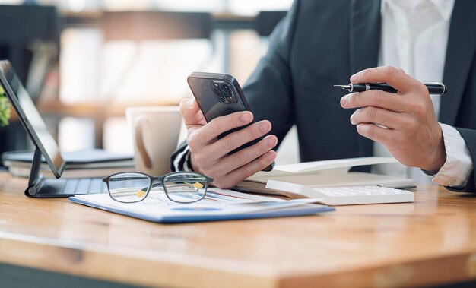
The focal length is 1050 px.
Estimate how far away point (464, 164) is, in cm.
140.7
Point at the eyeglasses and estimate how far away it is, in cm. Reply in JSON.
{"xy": [164, 183], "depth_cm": 124.7}
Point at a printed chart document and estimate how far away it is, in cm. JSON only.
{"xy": [204, 208], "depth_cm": 118.2}
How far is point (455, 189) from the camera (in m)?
1.424
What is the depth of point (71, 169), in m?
1.641
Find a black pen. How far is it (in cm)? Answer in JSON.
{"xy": [391, 90], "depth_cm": 134.7}
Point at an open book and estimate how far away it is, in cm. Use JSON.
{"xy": [320, 177], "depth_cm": 143.0}
